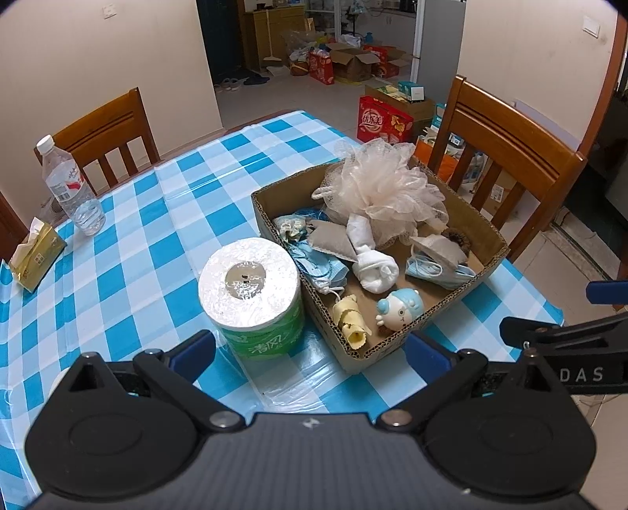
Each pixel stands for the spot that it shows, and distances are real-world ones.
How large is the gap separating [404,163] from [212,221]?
12.16 inches

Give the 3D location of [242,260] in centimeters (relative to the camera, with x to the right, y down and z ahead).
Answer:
(-6.7, -0.3, 28.3)

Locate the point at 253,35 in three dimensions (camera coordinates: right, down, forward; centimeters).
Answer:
(-72.1, -287.0, 278.9)

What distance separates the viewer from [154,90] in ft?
4.965

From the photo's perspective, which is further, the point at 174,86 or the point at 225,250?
the point at 174,86

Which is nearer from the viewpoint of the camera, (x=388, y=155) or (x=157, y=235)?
(x=388, y=155)

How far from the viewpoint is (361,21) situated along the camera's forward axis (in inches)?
127.95

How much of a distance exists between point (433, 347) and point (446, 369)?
15mm

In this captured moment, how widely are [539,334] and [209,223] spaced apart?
456mm

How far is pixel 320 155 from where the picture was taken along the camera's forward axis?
554 millimetres

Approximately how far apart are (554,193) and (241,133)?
2.377 feet

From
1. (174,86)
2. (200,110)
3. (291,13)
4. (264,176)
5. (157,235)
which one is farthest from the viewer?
(291,13)

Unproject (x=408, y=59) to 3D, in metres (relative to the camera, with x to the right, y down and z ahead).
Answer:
(1.260, -2.643, 2.942)

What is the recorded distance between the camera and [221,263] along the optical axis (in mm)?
283

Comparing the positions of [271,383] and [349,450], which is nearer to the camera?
[349,450]

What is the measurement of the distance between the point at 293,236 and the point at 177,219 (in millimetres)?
238

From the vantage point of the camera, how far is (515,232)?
4.563ft

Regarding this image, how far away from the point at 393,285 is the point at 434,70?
211.5 cm

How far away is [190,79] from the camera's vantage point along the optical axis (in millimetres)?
1617

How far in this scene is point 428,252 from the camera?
32.7cm

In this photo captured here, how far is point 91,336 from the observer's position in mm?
337

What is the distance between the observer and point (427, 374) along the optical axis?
0.353 feet

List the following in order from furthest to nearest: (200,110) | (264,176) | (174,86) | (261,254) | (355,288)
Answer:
(200,110), (174,86), (264,176), (355,288), (261,254)
